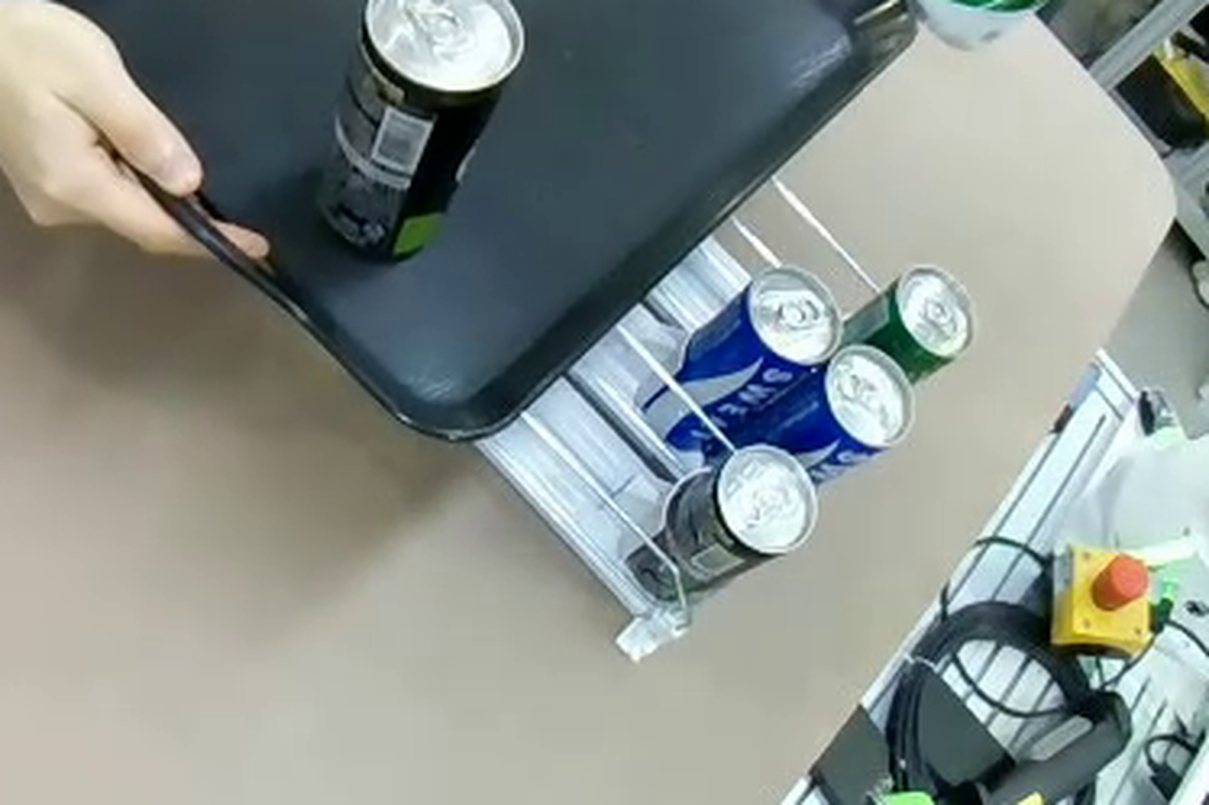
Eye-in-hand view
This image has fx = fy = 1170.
- Toward which side of the frame must the Pepsi can @ 848,412 be moved to get to the rack @ 583,454? Say left or right.
- Left
- The spot occupied by the tray @ 696,33 is where the Pepsi can @ 848,412 needs to end up; what move in the camera's left/right, up/down and forward/back directions gets it there? Report lengths in m.
- Left 0.060 m / up 0.202 m / forward 0.035 m
- If the robot picked up the tray @ 696,33, which way would it have to carry it in the image to reach the rack @ 583,454, down or up?
- Down
